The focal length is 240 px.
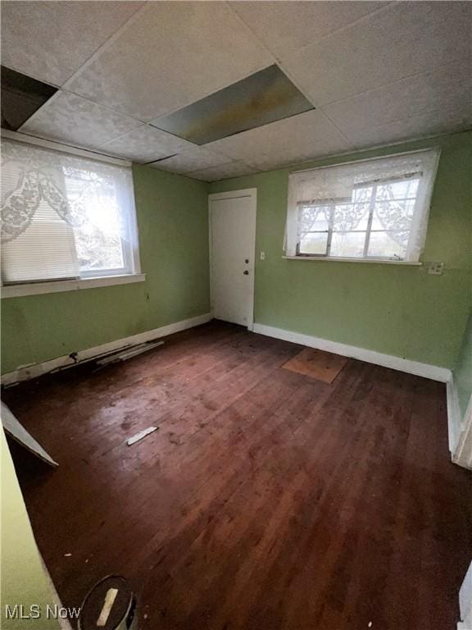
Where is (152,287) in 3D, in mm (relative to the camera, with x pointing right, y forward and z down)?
(-1208, 3506, -399)

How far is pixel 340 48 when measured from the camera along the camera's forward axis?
1220mm

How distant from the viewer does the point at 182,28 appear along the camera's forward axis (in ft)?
3.64

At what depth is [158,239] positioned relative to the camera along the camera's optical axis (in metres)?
3.45

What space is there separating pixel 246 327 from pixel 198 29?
3352mm

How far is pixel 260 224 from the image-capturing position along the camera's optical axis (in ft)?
11.6

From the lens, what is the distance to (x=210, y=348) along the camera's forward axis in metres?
3.34

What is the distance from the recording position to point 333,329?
3.18m

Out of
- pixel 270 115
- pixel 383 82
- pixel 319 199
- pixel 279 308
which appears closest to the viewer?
pixel 383 82

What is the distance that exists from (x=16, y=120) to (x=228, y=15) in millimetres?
1982

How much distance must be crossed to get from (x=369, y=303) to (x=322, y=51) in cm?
231

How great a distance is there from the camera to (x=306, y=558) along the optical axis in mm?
1120

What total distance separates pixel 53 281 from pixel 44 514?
2.09 m

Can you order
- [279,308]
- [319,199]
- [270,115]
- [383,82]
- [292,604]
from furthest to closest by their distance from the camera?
[279,308], [319,199], [270,115], [383,82], [292,604]

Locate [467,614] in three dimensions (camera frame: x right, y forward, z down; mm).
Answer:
(830, 866, 1071)

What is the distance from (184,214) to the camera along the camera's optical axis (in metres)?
3.72

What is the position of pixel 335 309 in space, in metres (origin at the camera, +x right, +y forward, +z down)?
(1.28, 3.11, -0.07)

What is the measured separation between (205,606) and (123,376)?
2.05 metres

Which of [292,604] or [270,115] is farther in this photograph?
[270,115]

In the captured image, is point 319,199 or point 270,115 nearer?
point 270,115

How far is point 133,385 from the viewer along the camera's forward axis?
8.10ft

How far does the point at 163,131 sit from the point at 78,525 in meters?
2.85

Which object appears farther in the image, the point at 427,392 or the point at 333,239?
the point at 333,239
